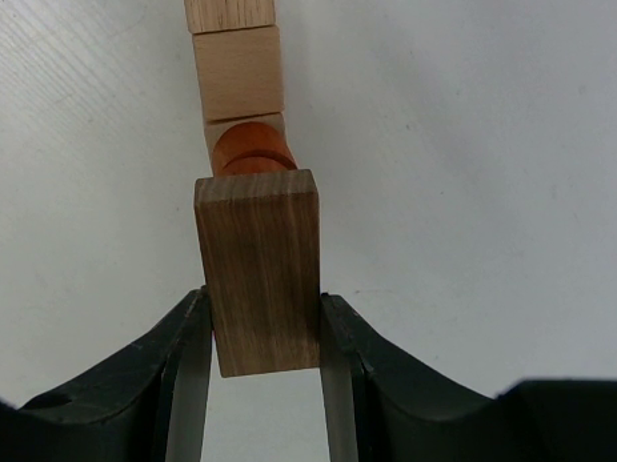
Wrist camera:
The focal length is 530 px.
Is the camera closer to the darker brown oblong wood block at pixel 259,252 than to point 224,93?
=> Yep
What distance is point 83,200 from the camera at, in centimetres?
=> 22 centimetres
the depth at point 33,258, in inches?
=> 9 inches
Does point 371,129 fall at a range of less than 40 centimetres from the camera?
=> Yep
